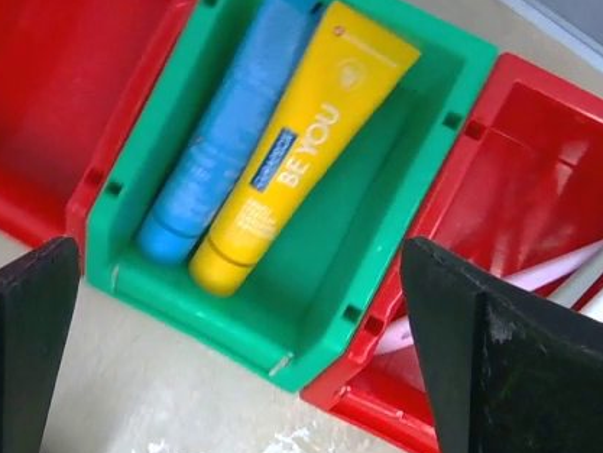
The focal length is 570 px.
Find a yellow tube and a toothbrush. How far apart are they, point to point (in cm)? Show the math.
Yellow tube: at (355, 60), depth ~ 24.0 cm
Toothbrush: at (534, 277), depth ~ 25.5 cm
Difference in the image plane ~ 12.6 cm
Depth difference = 25.5 - 24.0 = 1.5 cm
Total distance = sqrt(difference in the image plane**2 + depth difference**2) = sqrt(12.6**2 + 1.5**2) = 12.7 cm
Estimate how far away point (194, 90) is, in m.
0.253
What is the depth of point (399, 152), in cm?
27.0
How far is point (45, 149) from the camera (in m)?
0.317
